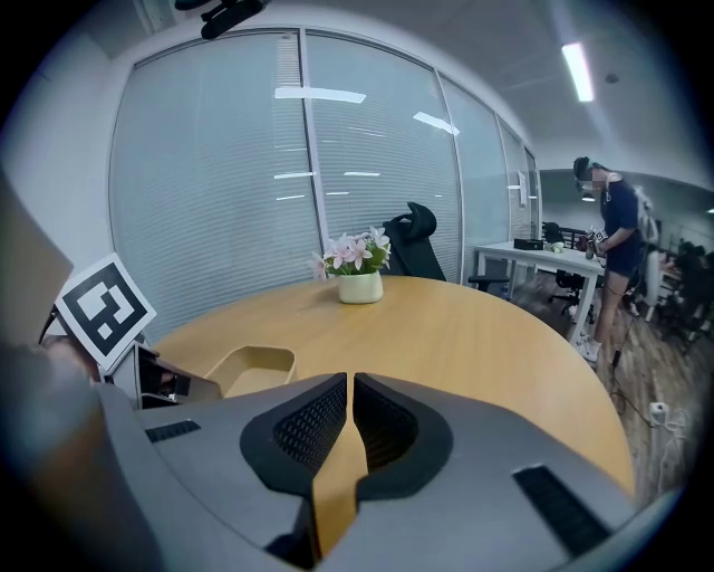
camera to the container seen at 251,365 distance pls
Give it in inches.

8.8 inches.

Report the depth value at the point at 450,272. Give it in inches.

48.2 inches.

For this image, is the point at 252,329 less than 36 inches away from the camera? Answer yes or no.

Yes.

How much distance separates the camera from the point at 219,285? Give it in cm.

66.4 centimetres.

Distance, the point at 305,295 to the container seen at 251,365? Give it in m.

0.375 metres.

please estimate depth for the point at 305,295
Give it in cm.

58.5 centimetres.

